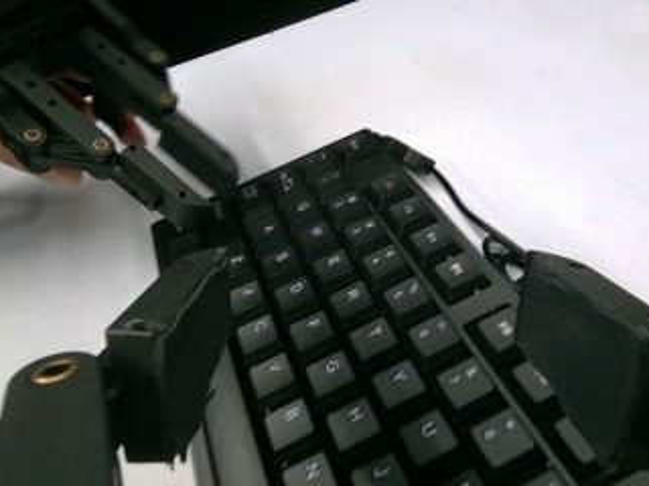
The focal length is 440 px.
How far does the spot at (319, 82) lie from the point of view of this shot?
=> Depth: 12.8 inches.
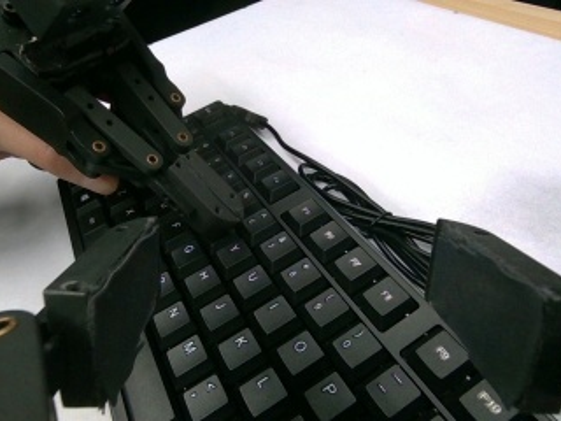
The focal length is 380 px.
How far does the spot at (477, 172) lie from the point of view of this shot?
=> Depth: 8.9 inches.
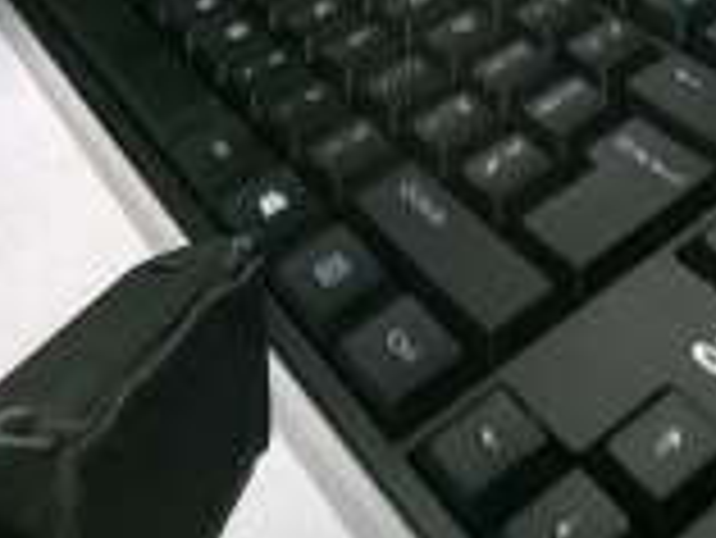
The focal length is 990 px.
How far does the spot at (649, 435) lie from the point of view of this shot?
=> Depth: 5.7 inches.
